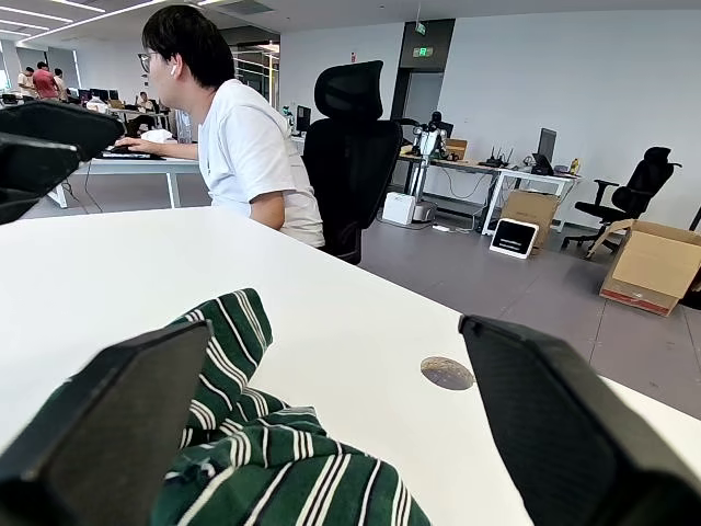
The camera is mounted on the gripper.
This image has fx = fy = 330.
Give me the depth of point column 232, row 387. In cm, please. 23.3
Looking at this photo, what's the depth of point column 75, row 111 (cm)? 17.9
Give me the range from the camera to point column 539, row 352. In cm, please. 6.8
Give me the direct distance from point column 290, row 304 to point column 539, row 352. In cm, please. 35.5
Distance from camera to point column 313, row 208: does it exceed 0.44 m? Yes
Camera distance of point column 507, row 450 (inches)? 3.2
